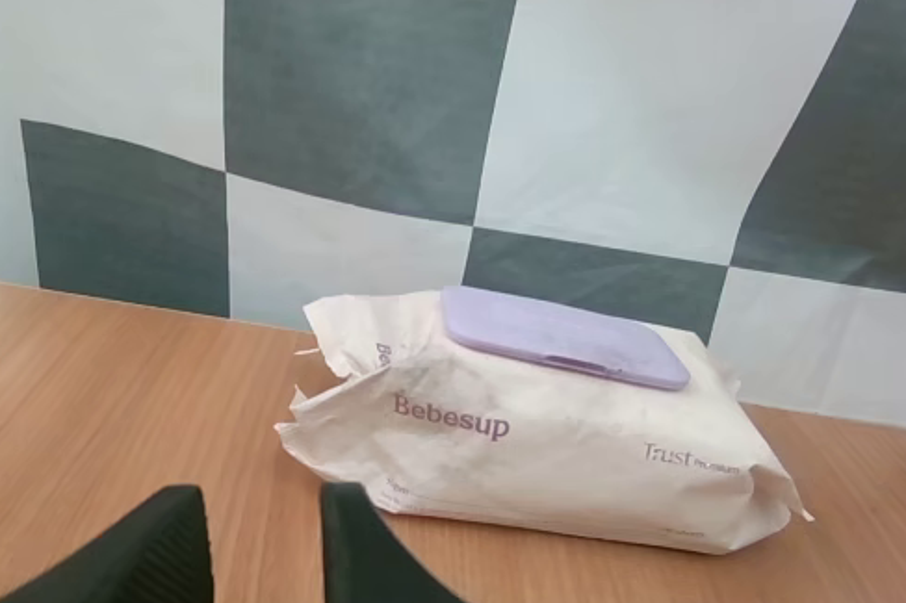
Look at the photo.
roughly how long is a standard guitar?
about one metre
Quick check: width of the pack near (546,436) (inches)?
Looks like 4.1 inches.
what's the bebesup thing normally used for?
it's normally used for wiping and cleaning skin, especially a baby's.
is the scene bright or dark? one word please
bright
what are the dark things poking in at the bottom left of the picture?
the gripper's fingers
